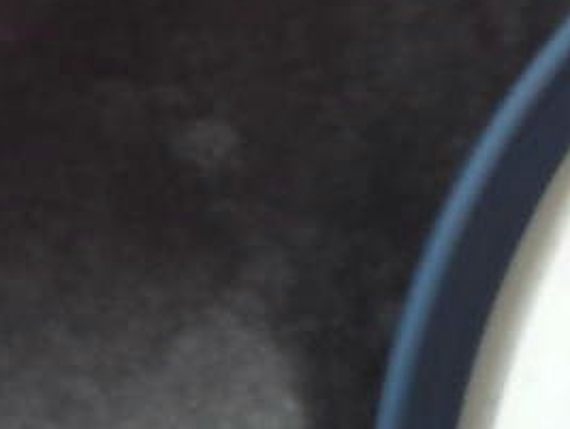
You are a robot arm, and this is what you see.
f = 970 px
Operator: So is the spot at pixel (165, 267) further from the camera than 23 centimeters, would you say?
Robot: No.
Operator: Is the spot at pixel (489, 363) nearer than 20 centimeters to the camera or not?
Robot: Yes.
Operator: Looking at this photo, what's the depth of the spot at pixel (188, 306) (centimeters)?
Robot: 15 centimeters.
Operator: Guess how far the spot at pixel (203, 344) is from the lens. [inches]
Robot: 6 inches.
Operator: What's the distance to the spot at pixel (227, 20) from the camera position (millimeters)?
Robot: 148 millimeters.
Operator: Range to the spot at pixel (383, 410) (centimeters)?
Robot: 16 centimeters.
